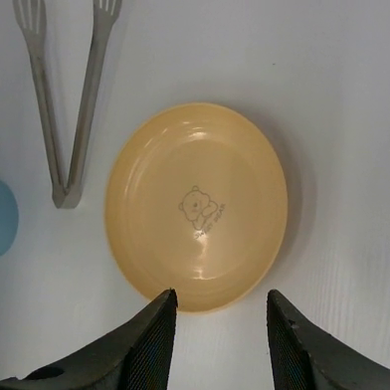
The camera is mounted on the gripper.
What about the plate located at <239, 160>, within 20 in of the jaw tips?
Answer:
yes
